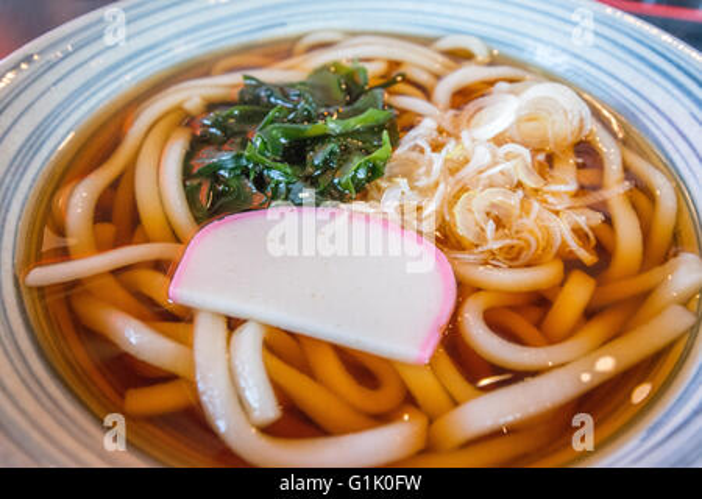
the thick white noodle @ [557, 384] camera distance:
18 cm
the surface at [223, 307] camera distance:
18 cm
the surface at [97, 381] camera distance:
18 cm
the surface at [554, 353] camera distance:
19 cm
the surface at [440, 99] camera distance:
25 cm
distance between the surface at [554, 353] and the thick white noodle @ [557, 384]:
1 cm
